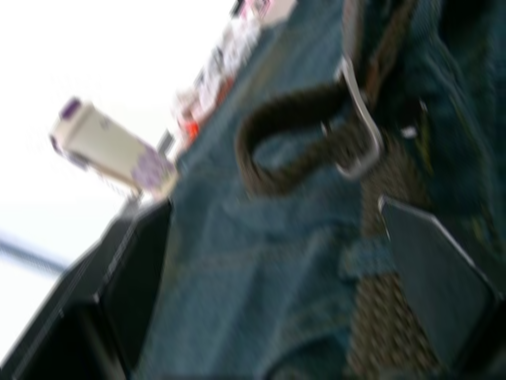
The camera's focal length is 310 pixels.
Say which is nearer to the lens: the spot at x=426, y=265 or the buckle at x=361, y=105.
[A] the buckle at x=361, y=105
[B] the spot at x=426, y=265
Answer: B
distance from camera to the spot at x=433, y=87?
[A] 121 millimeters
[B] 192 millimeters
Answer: A
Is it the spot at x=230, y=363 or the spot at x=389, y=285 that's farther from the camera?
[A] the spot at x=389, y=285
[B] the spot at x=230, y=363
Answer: B
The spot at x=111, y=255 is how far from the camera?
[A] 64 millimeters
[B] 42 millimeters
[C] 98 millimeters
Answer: A
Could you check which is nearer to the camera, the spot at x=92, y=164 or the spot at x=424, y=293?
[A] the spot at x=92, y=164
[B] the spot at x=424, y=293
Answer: B
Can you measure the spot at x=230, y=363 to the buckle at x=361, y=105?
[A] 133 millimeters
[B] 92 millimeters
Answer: A
